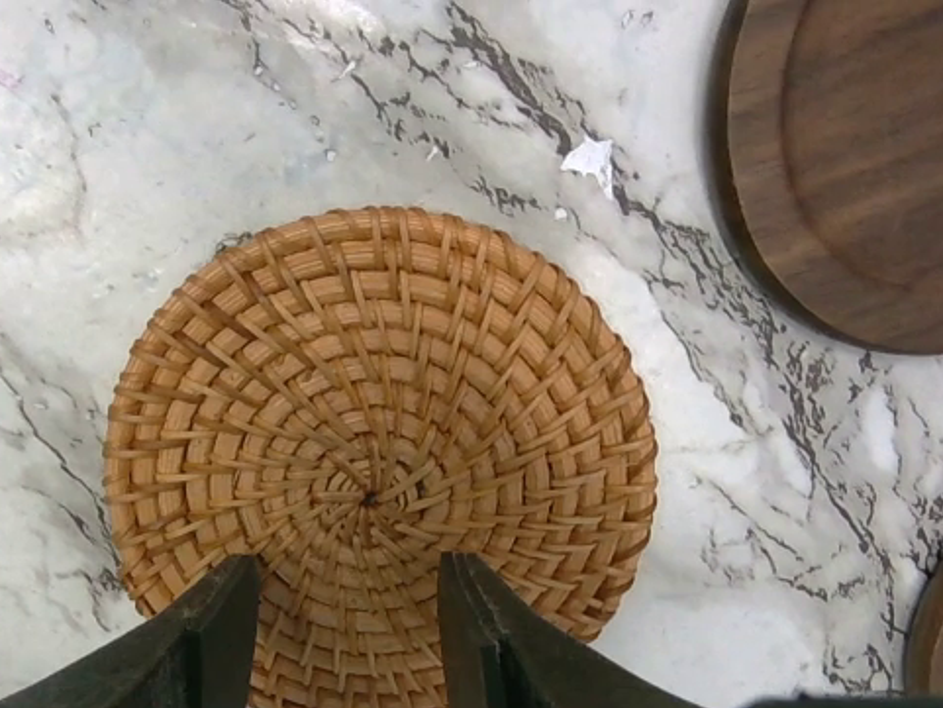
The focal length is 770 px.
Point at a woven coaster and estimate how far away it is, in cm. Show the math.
Pixel: (379, 467)
Edge pixels: (136, 601), (610, 328)
Apparent size = √((610 − 136)² + (601 − 328)²) = 547 px
Actual size ≈ 10.6 cm
Depth = focal length × actual size ÷ apparent size = 770 × 10.6 ÷ 547 = 14.9 cm
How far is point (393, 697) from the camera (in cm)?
16.3
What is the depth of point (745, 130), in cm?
12.8
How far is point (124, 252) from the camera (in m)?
0.140
